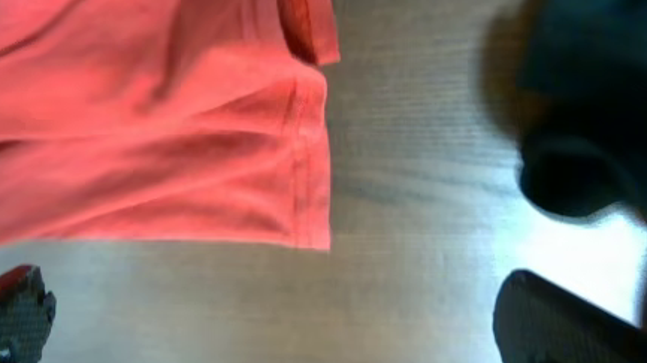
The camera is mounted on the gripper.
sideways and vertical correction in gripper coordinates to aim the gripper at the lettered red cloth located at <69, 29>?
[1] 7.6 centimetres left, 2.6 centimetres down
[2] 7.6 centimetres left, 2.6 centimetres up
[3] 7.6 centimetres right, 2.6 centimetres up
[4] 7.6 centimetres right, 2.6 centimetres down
2

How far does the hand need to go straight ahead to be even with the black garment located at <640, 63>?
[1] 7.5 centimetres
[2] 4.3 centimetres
1

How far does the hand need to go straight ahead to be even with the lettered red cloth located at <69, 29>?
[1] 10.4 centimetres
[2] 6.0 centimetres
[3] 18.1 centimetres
1

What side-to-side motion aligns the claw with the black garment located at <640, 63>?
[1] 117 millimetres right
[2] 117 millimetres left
1

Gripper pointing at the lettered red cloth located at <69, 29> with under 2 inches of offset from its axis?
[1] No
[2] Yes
1

